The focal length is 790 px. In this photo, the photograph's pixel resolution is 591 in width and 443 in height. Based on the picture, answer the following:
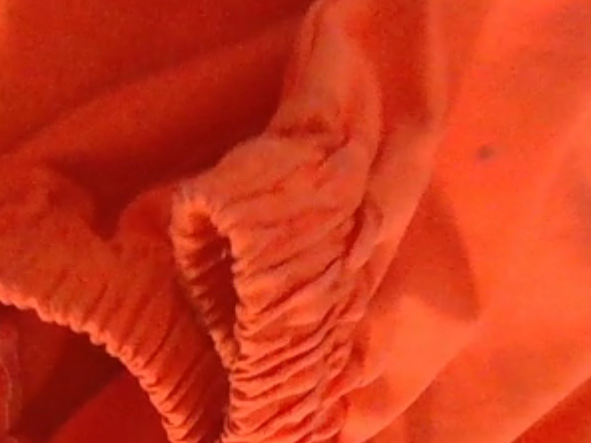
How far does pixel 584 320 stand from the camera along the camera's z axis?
220 millimetres

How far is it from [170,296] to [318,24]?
0.216 ft

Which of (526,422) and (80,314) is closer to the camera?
(80,314)

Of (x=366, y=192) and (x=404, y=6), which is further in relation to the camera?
(x=404, y=6)

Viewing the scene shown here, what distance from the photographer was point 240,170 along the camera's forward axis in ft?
0.430

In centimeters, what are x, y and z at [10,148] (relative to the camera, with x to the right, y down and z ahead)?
(-6.2, -1.6, 16.9)

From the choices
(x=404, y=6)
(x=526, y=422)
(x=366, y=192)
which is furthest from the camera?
(x=526, y=422)

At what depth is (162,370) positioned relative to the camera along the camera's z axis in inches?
5.13

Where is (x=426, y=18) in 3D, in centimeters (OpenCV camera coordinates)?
(2.7, -4.1, 16.9)

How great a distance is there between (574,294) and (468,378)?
0.038m

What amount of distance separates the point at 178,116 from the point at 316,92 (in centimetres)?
4.7

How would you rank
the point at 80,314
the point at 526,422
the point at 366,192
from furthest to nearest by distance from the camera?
1. the point at 526,422
2. the point at 366,192
3. the point at 80,314

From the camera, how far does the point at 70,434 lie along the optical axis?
6.31 inches

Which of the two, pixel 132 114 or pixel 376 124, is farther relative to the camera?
pixel 132 114

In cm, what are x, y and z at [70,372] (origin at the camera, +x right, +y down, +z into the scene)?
(-5.1, 3.4, 17.3)

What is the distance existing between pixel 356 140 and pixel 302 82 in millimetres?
17

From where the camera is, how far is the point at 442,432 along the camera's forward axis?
0.204m

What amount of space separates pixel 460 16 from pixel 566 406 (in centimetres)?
12.7

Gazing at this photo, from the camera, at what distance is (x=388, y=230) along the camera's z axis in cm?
15.3

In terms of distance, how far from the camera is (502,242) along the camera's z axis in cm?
19.1

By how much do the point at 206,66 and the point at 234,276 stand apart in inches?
3.06

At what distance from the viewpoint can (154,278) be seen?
0.137m

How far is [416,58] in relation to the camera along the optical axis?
0.550 ft
